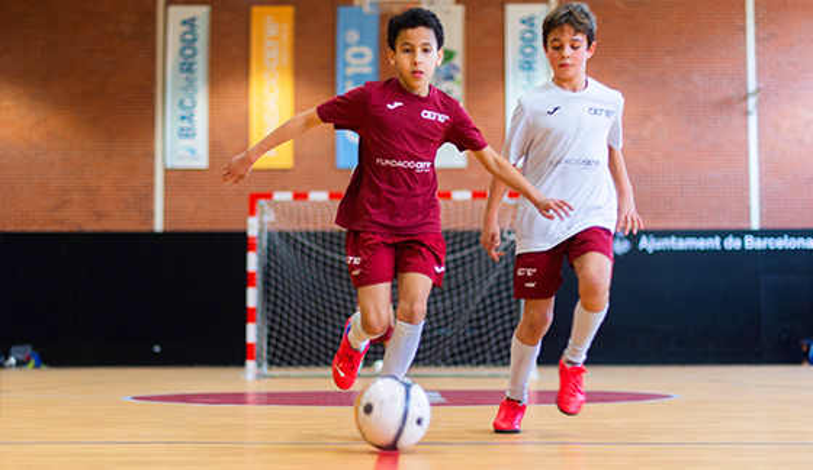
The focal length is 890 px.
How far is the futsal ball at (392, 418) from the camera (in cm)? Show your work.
Edges: (354, 413), (431, 413)
True size ≈ 26.2 cm
Size in the image = 431 - 354 = 77 px
Depth = focal length * true size / size in the image = 890 * 26.2 / 77 = 302.8 cm
